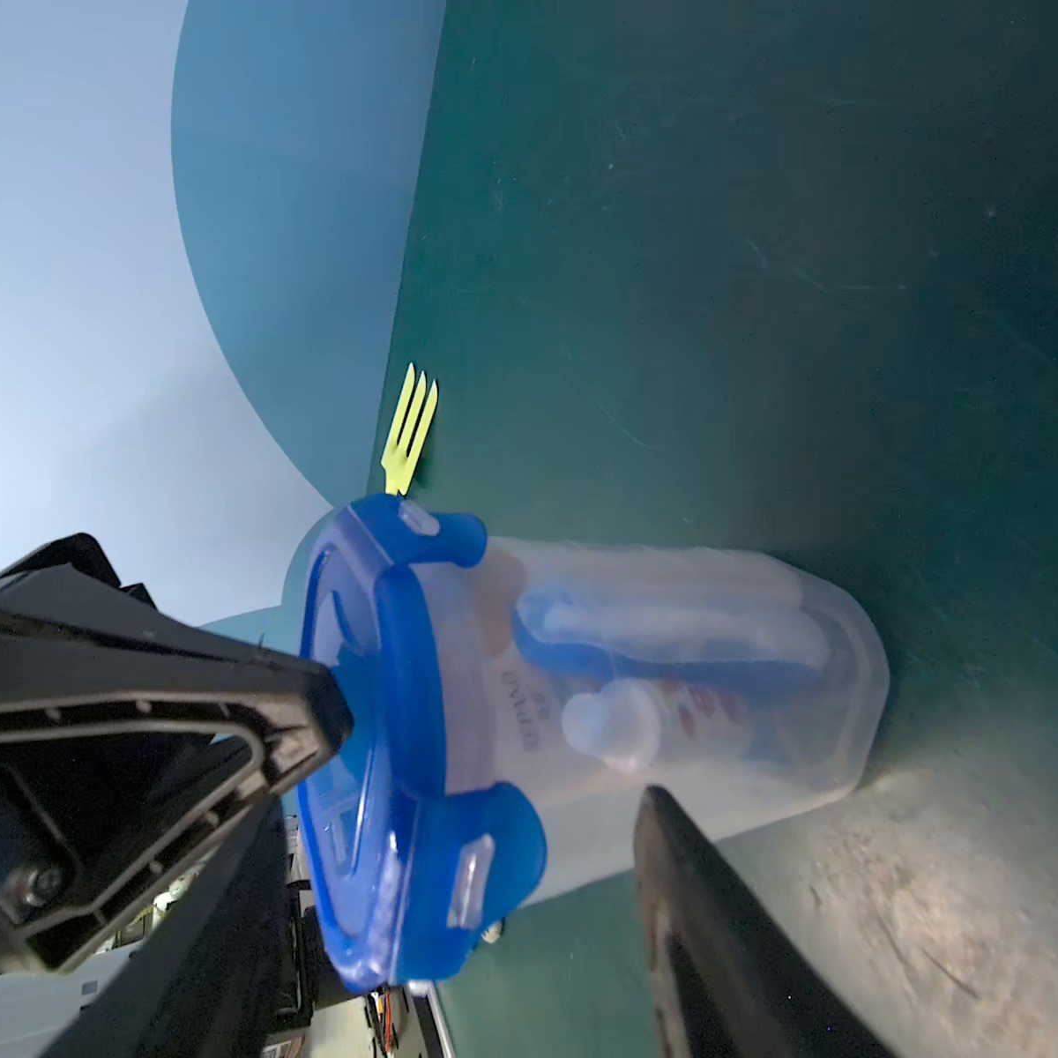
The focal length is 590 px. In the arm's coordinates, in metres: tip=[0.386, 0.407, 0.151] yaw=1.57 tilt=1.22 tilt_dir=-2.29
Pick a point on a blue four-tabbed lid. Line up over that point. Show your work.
Blue four-tabbed lid: pixel (398, 733)
Spot straight below the gripper: (475, 829)
Offset right in the image ~ -0.007 m
Offset up in the image ~ 0.013 m
Image right, in the arm's axes = (cos(yaw), sin(yaw)) = (cos(1.57), sin(1.57)) = (0.001, 1.000)
Image up, in the arm's axes = (-sin(yaw), cos(yaw)) = (-1.000, 0.001)
Move = offset right * image right + offset up * image up = -0.007 * (0.001, 1.000) + 0.013 * (-1.000, 0.001) = (-0.013, -0.007) m
Goal = tip + move = (0.386, 0.407) + (-0.013, -0.007) = (0.373, 0.400) m
Length of the move = sqrt((-0.013)**2 + (-0.007)**2) = 0.015 m
Already lined up (within 0.02 m)? 0.015 < 0.02, so yes
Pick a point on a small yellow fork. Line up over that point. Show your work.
Small yellow fork: pixel (411, 426)
Spot straight below the gripper: (475, 829)
Offset right in the image ~ -0.351 m
Offset up in the image ~ 0.182 m
Image right, in the arm's axes = (cos(yaw), sin(yaw)) = (cos(1.57), sin(1.57)) = (0.001, 1.000)
Image up, in the arm's axes = (-sin(yaw), cos(yaw)) = (-1.000, 0.001)
Move = offset right * image right + offset up * image up = -0.351 * (0.001, 1.000) + 0.182 * (-1.000, 0.001) = (-0.182, -0.351) m
Goal = tip + move = (0.386, 0.407) + (-0.182, -0.351) = (0.204, 0.056) m
Length of the move = sqrt((-0.182)**2 + (-0.351)**2) = 0.395 m
Already lined up (within 0.02 m)? 0.395 >= 0.02, so no
